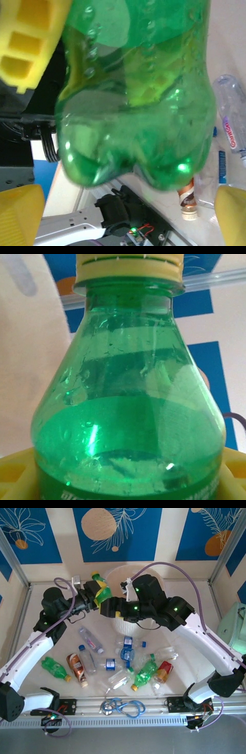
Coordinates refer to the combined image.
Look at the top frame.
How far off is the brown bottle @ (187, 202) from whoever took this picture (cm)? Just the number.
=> 42.0
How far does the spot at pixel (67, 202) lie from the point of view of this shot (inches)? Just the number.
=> 30.6
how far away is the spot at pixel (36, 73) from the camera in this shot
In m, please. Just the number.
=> 0.078
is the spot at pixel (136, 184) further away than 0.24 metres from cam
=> yes
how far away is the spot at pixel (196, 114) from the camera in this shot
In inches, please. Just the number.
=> 3.2
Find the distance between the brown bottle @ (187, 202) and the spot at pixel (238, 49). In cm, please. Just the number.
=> 34.9
